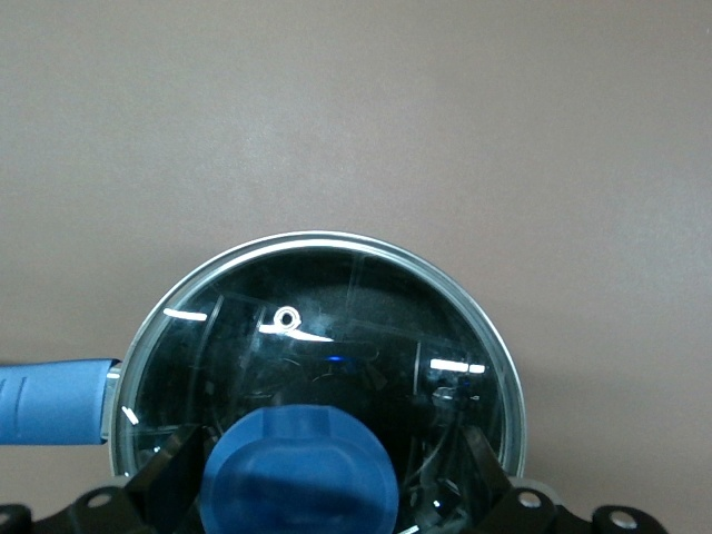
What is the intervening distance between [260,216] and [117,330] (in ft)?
0.374

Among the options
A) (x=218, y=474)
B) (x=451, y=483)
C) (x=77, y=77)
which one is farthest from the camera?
(x=77, y=77)

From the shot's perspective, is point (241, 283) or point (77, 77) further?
point (77, 77)

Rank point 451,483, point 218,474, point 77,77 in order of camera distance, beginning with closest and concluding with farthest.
point 218,474
point 451,483
point 77,77

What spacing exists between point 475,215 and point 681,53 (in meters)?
0.162

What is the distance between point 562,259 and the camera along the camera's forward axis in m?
0.266

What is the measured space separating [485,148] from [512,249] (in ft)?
0.212

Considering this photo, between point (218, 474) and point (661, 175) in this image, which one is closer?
point (218, 474)

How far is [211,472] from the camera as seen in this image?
128 millimetres

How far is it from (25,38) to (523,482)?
13.91 inches

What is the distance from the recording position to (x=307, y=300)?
0.179 m

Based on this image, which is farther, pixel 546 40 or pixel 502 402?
pixel 546 40

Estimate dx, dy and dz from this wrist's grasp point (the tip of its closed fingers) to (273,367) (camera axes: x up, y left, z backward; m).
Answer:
(0.023, 0.025, -0.012)

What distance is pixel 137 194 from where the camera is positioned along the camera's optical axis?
0.869 ft

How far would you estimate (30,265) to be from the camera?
0.265m

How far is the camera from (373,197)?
0.266m

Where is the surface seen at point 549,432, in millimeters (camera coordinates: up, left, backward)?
(-100, -118, -267)

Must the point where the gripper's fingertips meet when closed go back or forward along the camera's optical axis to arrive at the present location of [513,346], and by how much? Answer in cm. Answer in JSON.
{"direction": "forward", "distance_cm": 10.2}

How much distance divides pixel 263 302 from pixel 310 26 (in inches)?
7.31

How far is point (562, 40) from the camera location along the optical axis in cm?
26.5

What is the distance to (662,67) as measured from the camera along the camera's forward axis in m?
0.265

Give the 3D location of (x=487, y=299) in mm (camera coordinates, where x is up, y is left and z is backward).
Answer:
(-17, -79, -266)

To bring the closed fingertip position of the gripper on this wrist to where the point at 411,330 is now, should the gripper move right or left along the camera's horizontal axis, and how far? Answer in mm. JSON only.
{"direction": "right", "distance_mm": 32}

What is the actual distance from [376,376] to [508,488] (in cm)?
7.3

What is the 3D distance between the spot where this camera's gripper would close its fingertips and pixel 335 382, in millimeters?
20

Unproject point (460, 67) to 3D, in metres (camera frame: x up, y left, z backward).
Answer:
(0.126, -0.062, -0.265)

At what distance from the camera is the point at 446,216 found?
26.6cm
